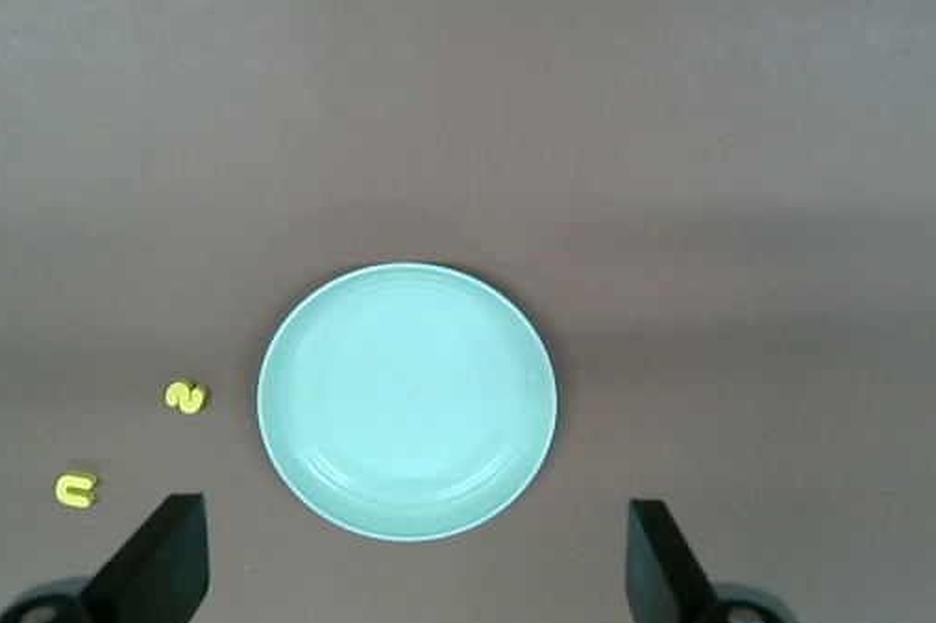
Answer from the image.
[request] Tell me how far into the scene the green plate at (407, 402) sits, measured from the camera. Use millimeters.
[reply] That's 497 millimeters.
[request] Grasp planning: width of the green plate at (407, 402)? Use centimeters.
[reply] 19.9 centimeters wide.
